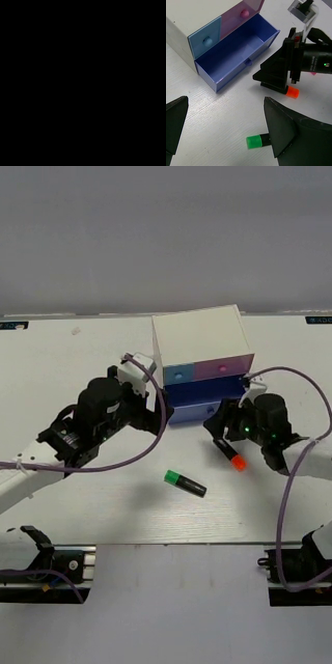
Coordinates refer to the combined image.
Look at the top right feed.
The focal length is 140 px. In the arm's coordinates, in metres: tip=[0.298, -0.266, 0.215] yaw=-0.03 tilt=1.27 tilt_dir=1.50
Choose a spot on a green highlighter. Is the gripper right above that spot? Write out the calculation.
Green highlighter: pixel (254, 141)
Spot straight below the gripper: (217, 121)
Offset right in the picture ≈ 0.086 m
Offset up in the picture ≈ -0.045 m
Picture right, in the arm's axes = (cos(yaw), sin(yaw)) = (cos(-0.03), sin(-0.03)) = (1.000, -0.030)
Picture up, in the arm's axes = (-sin(yaw), cos(yaw)) = (0.030, 1.000)
Move = offset right · picture right + offset up · picture up = 0.086 · (1.000, -0.030) + (-0.045) · (0.030, 1.000) = (0.085, -0.048) m
New position = tip + move = (0.298, -0.266) + (0.085, -0.048) = (0.383, -0.314) m
Distance to move = √(0.085² + (-0.048)²) = 0.098 m
Lined up (within 0.02 m)? 0.098 ≥ 0.02, so no
